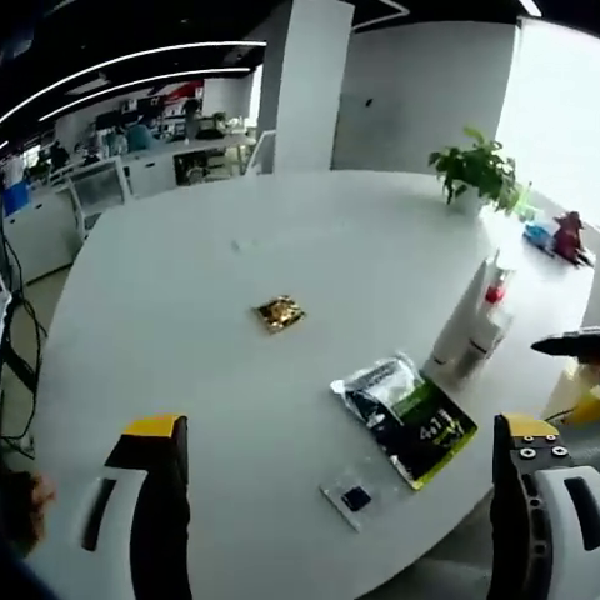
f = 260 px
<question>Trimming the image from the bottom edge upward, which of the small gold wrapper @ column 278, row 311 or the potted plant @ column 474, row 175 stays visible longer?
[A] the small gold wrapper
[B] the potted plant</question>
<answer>[B] the potted plant</answer>
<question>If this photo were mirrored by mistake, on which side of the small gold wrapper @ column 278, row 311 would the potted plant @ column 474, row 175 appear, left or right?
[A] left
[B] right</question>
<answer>[A] left</answer>
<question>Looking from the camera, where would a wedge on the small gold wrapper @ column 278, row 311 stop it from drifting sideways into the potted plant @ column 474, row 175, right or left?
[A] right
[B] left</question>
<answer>[A] right</answer>
